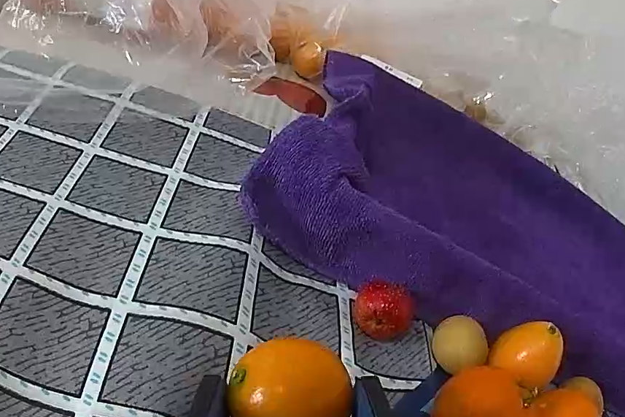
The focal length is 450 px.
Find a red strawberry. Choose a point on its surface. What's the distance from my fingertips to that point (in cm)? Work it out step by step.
Where the fingertips would meet: pixel (288, 390), depth ≈ 13.1 cm
Red strawberry: pixel (383, 309), depth ≈ 16.8 cm
Ahead = object depth - fingertip depth = 16.8 - 13.1 = 3.7 cm
Right of the fingertips ≈ 3.6 cm
Down from the fingertips ≈ -2.1 cm
Straight-line distance = sqrt(ahead^2 + right^2 + down^2) = sqrt(3.7^2 + 3.6^2 + (-2.1)^2) = 5.6 cm
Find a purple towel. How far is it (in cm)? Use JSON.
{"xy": [396, 187], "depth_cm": 25.8}
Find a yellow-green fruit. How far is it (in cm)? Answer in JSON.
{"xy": [461, 342], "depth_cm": 17.0}
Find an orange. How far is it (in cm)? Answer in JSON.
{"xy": [290, 394], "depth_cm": 10.7}
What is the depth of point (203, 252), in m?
0.168
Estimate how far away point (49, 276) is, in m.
0.139
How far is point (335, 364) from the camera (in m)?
0.116
